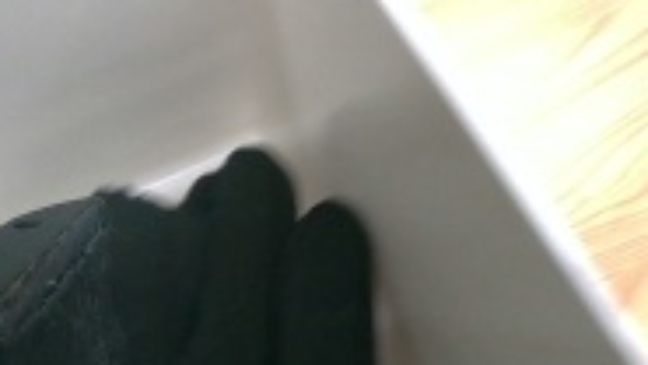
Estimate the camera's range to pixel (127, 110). From the lens, pixel (127, 110) is about 24.2 cm away.
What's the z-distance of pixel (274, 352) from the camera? In camera coordinates, pixel (274, 352) has a depth of 23.5 cm.
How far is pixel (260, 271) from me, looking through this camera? Pixel (260, 271) lies at roughly 24.8 cm from the camera.
